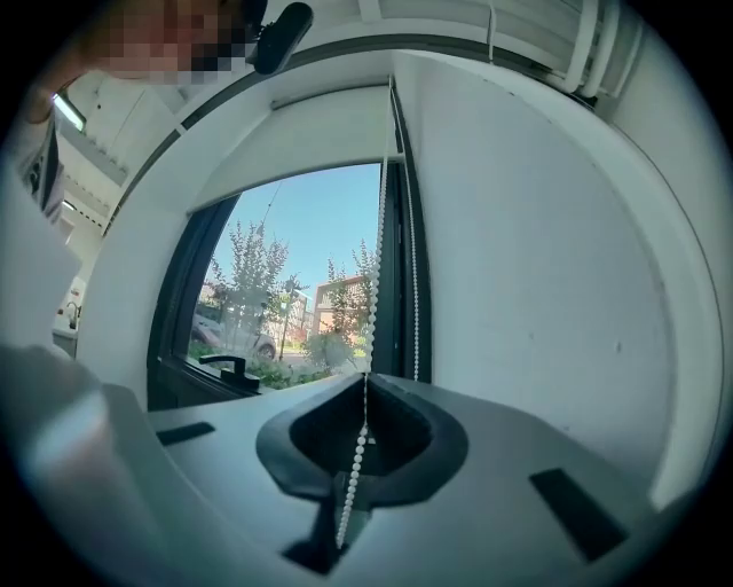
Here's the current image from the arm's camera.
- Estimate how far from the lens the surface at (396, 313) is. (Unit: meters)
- 0.279 m.
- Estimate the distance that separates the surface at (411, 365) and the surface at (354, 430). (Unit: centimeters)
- 15.9 cm.
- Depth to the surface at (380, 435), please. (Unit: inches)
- 3.3 in.
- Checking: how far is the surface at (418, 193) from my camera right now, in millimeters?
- 305 mm.
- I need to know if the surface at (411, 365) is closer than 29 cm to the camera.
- Yes.
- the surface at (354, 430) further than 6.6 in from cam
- No.
